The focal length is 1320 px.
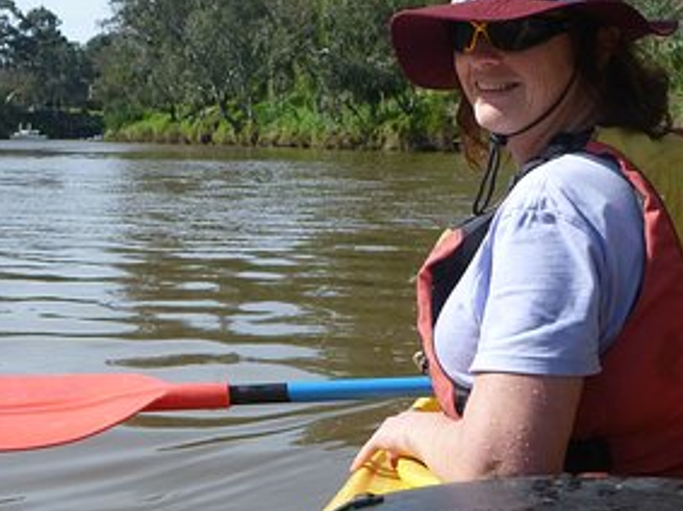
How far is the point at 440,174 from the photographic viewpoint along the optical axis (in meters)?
18.7

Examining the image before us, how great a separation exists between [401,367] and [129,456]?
1.41 metres

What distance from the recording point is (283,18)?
41804mm

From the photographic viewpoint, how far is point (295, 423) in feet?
13.6

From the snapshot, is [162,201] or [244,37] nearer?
[162,201]

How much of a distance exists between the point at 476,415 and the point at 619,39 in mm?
635

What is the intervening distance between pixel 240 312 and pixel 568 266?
438cm

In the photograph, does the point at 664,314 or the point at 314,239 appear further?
the point at 314,239

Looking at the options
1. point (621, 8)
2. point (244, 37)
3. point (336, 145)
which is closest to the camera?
point (621, 8)

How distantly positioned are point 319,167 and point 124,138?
36.8 m

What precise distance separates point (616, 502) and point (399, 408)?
267 cm

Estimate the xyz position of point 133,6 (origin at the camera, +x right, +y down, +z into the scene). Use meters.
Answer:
(-8.89, -10.70, 56.40)

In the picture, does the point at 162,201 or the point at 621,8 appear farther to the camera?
the point at 162,201

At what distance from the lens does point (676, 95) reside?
74.0 feet

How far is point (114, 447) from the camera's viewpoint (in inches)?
150

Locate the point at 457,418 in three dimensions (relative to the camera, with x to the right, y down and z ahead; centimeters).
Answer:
(18, 25, 204)

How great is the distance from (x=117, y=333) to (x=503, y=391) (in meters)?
3.88

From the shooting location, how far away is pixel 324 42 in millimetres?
37101

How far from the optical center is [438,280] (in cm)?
213

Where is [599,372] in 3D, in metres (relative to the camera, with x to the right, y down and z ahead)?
(0.35, 0.16, 1.80)

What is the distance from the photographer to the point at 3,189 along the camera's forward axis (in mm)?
15822

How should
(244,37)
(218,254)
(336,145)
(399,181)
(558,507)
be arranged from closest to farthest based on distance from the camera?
(558,507)
(218,254)
(399,181)
(336,145)
(244,37)

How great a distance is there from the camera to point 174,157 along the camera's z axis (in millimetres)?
28170
